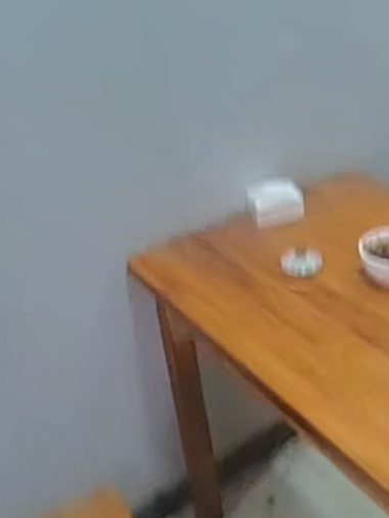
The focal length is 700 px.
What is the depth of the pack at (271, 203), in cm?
145.2
